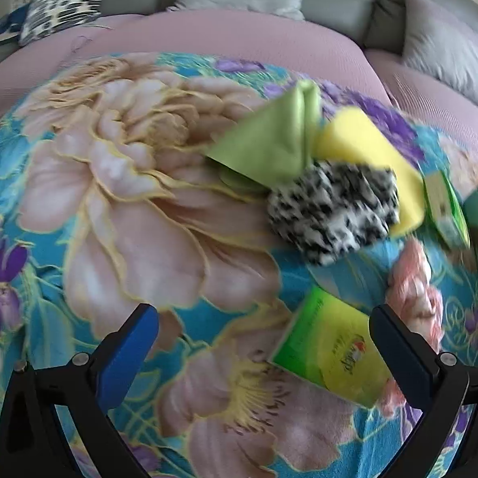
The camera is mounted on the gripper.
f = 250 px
Input: As a diptych made by cutting this image in two, which panel shows the black-and-white leopard-print scrunchie, right or left?
Output: Right.
Input: If this photo were rotated 180 degrees, would the yellow sponge end up right of centre?
Output: No.
Input: To lose sight of the yellow sponge as quickly as possible by panning, which way should the camera go, right or left?
Output: Left.
